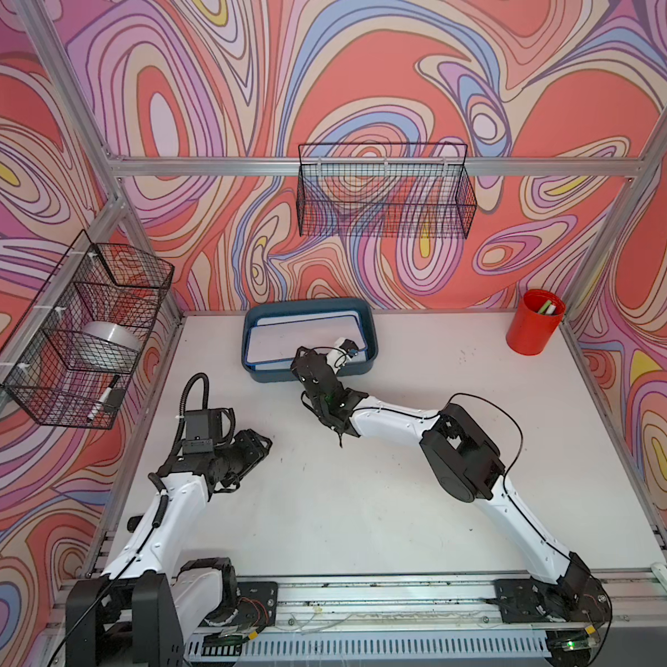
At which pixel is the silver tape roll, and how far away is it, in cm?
(120, 344), 71.0 cm
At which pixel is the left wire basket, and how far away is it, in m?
(75, 348), 0.716 m
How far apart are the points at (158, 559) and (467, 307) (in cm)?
105.1
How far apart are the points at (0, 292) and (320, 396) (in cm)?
54.4
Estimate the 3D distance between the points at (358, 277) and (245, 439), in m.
0.59
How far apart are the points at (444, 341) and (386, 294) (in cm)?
22.2
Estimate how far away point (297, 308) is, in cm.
120.5
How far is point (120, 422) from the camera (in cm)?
98.4
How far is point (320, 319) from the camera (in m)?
1.16
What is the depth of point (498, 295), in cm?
123.2
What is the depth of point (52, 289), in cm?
74.1
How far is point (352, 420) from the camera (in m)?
0.74
